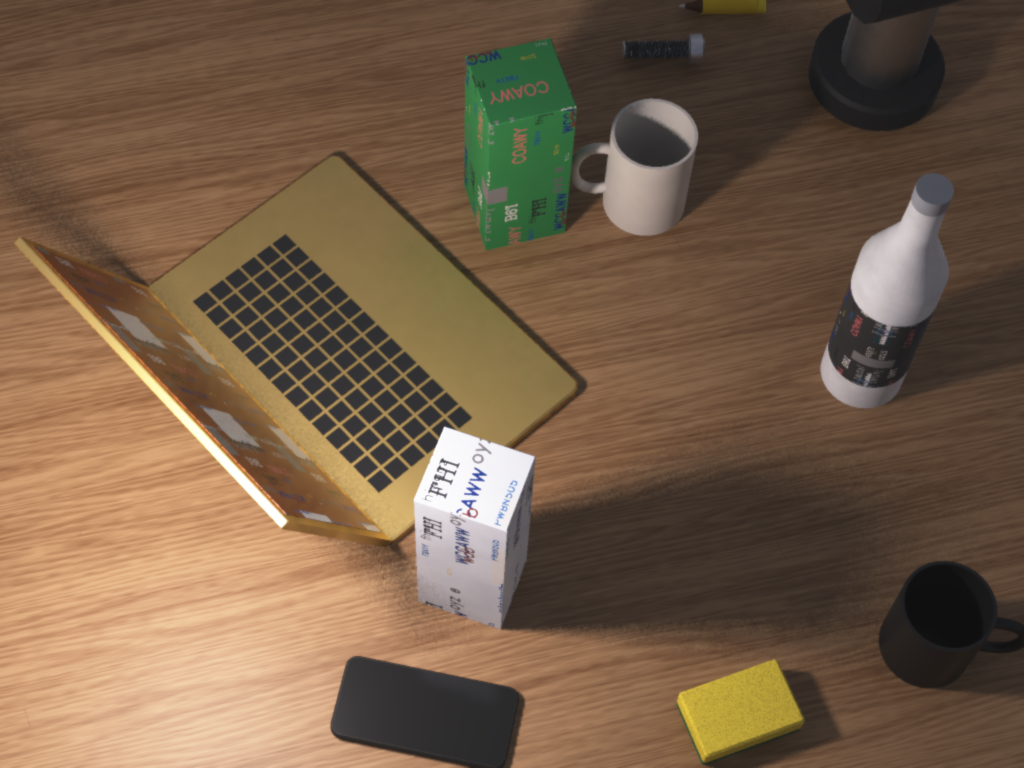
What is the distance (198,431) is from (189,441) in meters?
0.222

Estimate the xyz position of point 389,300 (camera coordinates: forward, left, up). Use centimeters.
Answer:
(175.9, 11.4, 7.8)

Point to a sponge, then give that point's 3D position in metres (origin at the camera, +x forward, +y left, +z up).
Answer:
[739,711], at (1.566, -0.189, -0.272)

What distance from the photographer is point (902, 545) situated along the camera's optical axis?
1669 mm

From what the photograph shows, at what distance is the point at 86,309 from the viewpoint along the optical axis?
1.528m

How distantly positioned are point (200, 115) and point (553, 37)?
366 millimetres

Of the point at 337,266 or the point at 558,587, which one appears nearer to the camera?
the point at 558,587

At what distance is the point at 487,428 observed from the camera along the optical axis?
5.572 feet

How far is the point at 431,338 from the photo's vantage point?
1.741 metres

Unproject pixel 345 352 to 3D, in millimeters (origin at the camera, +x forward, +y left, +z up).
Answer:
(1730, 153, 29)

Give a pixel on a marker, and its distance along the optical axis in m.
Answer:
(727, 6), 1.933 m

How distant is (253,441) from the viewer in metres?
1.569

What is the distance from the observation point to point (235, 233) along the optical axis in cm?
178.9

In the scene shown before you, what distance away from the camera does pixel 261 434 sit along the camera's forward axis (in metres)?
1.610

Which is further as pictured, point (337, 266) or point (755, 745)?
point (337, 266)

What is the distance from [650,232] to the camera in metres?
1.810

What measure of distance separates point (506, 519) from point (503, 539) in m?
0.020

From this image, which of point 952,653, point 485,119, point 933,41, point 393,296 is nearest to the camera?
point 952,653

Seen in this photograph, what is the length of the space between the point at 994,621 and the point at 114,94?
3.225ft
